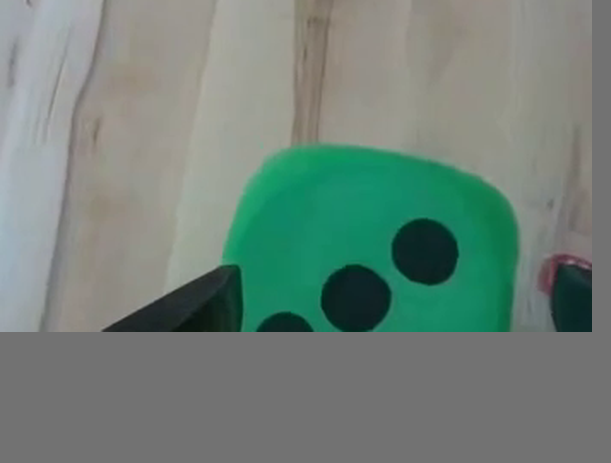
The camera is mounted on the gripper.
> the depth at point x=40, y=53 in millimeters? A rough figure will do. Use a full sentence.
The picture puts point x=40, y=53 at a depth of 271 mm.
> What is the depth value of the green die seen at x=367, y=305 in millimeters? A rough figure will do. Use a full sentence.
The range from the camera to the green die seen at x=367, y=305 is 138 mm.
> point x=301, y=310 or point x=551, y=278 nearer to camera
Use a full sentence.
Point x=301, y=310 and point x=551, y=278 differ in depth, and the closer of them is point x=301, y=310.
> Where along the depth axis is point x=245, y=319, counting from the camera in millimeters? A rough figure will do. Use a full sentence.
The range from the camera to point x=245, y=319 is 142 mm.
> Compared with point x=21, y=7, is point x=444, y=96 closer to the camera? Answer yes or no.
yes
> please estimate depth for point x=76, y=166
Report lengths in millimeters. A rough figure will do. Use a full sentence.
The picture puts point x=76, y=166 at a depth of 252 mm.
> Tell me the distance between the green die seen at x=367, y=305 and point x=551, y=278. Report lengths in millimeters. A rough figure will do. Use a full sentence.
Measured in 3D, the distance from the green die seen at x=367, y=305 to point x=551, y=278 is 103 mm.
